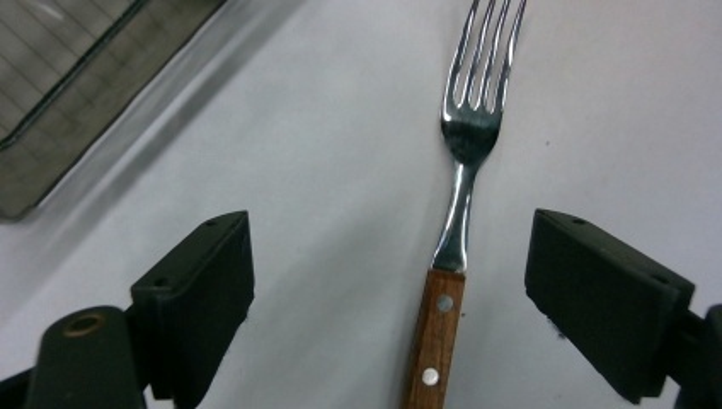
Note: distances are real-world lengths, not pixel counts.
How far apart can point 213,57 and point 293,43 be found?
0.03 metres

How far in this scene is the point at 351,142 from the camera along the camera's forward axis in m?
0.15

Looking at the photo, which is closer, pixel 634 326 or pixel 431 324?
pixel 634 326

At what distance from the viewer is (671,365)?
6.3 cm

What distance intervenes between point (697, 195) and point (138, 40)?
216 millimetres

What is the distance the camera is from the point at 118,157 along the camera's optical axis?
0.15m

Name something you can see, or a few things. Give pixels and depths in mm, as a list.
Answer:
- fork (455, 212): 143 mm

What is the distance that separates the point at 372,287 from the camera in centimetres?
14.2

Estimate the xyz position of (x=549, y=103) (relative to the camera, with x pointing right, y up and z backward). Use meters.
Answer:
(0.075, 0.040, -0.145)

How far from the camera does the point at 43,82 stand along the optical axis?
0.15 m

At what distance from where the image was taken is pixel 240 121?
0.15 meters

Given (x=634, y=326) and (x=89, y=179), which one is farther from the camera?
(x=89, y=179)

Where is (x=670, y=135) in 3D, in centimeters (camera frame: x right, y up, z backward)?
(12.2, 2.7, -14.4)

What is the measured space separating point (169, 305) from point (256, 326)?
0.289 feet

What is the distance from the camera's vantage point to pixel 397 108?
0.15 metres

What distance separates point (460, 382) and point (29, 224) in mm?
181

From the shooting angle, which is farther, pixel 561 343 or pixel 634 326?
pixel 561 343

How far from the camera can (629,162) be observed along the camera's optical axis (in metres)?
0.14
